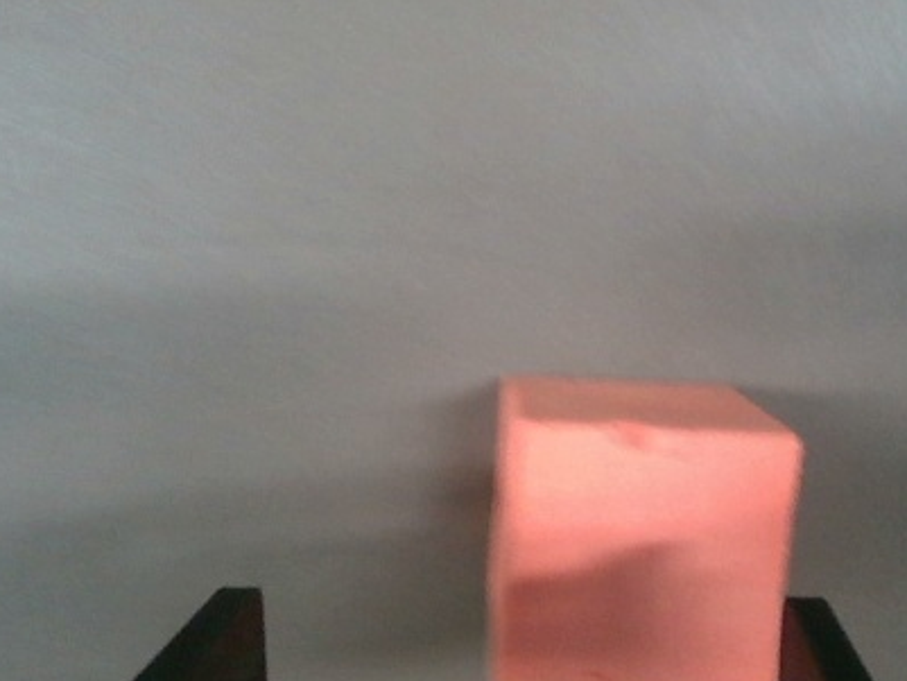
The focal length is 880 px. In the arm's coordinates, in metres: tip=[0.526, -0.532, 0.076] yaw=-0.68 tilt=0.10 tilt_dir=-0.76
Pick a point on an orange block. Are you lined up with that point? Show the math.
Orange block: at (641, 539)
Going straight down, the gripper lands at: (520, 601)
Offset right in the picture ~ 0.026 m
Offset up in the picture ~ 0.013 m
Picture right, in the arm's axes = (cos(yaw), sin(yaw)) = (cos(-0.68), sin(-0.68)) = (0.778, -0.629)
Picture up, in the arm's axes = (-sin(yaw), cos(yaw)) = (0.629, 0.778)
Move = offset right * picture right + offset up * picture up = 0.026 * (0.778, -0.629) + 0.013 * (0.629, 0.778) = (0.028, -0.006) m
New position = tip + move = (0.526, -0.532) + (0.028, -0.006) = (0.554, -0.538) m
Distance to move = sqrt(0.028**2 + (-0.006)**2) = 0.029 m
Lined up (within 0.02 m)? 0.029 >= 0.02, so no
